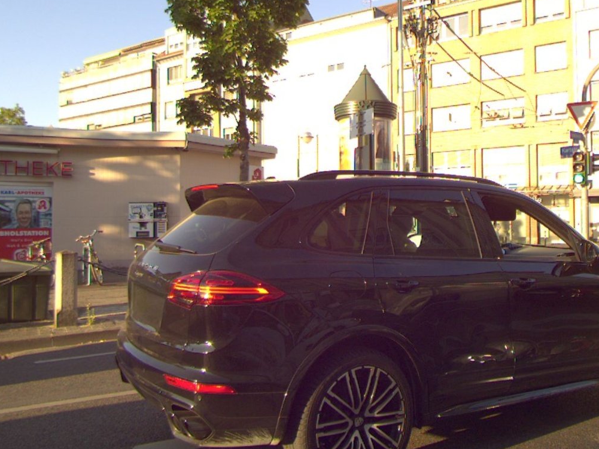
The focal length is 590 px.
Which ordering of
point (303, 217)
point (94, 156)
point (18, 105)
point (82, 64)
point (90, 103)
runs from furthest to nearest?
point (18, 105) → point (82, 64) → point (90, 103) → point (94, 156) → point (303, 217)

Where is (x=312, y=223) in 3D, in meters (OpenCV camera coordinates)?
(0.08, -0.01, 3.37)

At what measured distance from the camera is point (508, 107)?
38878mm

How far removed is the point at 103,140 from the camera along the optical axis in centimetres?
1782

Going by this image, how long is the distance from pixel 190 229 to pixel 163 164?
51.1 feet

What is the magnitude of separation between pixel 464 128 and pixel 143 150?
28012 millimetres

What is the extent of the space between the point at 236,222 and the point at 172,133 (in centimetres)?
1554

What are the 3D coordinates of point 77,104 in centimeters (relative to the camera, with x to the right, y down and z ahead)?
(-2530, -1325, 6859)

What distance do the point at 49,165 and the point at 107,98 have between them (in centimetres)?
5073

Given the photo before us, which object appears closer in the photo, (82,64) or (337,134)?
(337,134)

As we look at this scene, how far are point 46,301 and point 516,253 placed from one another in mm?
8671

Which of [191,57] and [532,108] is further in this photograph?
[532,108]

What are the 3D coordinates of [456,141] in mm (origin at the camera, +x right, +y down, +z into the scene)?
(11185, -5674, 41081)

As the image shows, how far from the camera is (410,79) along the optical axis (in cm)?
1799

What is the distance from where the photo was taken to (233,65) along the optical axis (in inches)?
418

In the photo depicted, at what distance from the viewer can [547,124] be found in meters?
37.3

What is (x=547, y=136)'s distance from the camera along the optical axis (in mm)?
37277

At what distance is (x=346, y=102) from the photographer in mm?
15124

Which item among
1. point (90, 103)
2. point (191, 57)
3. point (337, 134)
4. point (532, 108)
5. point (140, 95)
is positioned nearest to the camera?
point (191, 57)

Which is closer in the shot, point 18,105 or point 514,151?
point 514,151

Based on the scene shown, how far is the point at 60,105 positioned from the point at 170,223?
73566 millimetres

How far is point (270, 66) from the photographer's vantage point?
1059 centimetres

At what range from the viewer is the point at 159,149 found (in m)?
18.6
